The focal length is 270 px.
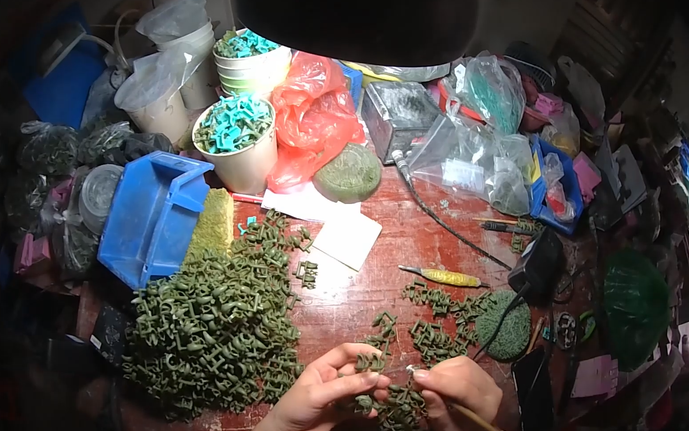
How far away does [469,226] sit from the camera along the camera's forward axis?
42.5 centimetres

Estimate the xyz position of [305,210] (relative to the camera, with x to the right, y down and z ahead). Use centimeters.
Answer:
(-5.8, -0.7, 39.8)

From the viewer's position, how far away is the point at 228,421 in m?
0.259

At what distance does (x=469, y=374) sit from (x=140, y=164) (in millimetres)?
462

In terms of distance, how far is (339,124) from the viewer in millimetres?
441

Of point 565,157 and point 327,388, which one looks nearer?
point 327,388

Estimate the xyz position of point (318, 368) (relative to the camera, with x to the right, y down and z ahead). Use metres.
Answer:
(-0.027, 0.161, 0.255)

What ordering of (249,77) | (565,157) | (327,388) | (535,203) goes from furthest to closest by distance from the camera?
(565,157) > (535,203) > (249,77) > (327,388)

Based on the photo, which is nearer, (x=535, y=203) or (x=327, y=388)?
(x=327, y=388)

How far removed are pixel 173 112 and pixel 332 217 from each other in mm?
357

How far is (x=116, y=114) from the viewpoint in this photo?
0.372 m

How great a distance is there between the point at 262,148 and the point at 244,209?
0.113 metres

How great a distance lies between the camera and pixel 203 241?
335mm

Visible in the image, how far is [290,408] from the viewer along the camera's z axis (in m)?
0.211

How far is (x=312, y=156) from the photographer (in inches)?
16.12

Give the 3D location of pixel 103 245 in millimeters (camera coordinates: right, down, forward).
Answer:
(-325, 29, 260)

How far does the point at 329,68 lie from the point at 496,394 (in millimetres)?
443

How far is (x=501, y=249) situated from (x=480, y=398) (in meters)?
0.294

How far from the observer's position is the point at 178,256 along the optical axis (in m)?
0.303

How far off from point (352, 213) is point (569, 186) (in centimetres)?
48.7

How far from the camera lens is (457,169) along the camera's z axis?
0.441 metres

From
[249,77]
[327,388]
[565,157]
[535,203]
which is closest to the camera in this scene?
[327,388]

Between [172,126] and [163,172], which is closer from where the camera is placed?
[163,172]
